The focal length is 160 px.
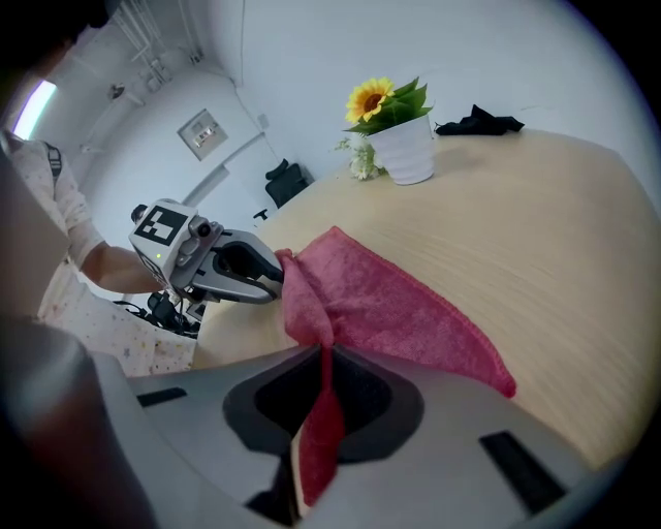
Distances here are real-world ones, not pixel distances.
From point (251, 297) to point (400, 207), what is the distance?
0.749 feet

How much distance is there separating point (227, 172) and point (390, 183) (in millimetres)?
2247

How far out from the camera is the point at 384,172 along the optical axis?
12.62 inches

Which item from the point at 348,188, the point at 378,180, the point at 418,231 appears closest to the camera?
the point at 418,231

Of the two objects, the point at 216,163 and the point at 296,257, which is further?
the point at 216,163

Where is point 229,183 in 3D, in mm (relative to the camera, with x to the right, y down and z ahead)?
(-1302, -1105, 1707)

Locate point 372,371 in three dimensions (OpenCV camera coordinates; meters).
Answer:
(0.022, 0.052, 0.069)

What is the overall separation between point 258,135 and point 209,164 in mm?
737

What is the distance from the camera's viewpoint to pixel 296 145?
1401 millimetres

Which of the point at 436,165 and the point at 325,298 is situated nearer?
the point at 325,298

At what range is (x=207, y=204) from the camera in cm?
170.7

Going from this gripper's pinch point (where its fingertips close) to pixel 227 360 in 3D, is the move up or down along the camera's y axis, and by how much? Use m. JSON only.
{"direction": "down", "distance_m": 0.075}

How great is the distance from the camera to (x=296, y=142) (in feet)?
4.416

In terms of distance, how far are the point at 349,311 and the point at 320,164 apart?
164.5cm

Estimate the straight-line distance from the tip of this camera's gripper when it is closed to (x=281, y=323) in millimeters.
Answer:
83

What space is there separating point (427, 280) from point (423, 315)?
0.029m

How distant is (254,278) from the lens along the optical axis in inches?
8.68

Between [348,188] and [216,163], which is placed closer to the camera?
[348,188]

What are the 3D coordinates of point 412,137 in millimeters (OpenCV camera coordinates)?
(118, -183, 168)

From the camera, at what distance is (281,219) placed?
0.508 meters

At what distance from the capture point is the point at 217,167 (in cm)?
155.4

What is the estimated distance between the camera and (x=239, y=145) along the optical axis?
1.527 metres

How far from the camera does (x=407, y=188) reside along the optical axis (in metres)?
0.229

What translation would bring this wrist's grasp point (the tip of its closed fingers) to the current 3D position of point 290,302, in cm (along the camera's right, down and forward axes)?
(-3.1, -1.9, 4.4)

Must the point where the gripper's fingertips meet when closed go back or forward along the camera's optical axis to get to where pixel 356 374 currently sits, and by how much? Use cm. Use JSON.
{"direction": "back", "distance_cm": 3.0}

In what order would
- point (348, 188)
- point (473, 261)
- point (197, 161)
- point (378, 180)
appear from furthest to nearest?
point (197, 161) → point (348, 188) → point (378, 180) → point (473, 261)

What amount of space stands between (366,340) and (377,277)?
61 mm
